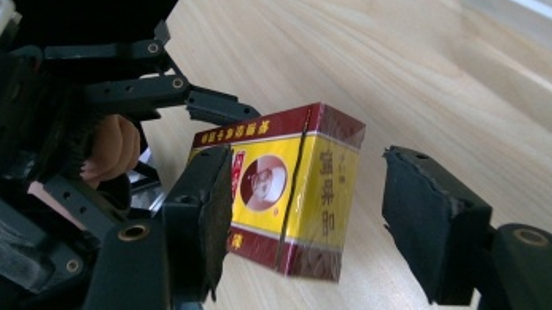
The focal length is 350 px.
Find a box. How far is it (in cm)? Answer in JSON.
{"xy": [288, 193], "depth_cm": 11.8}
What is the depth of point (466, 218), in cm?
6.8
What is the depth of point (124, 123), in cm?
21.2
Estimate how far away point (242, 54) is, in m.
0.316
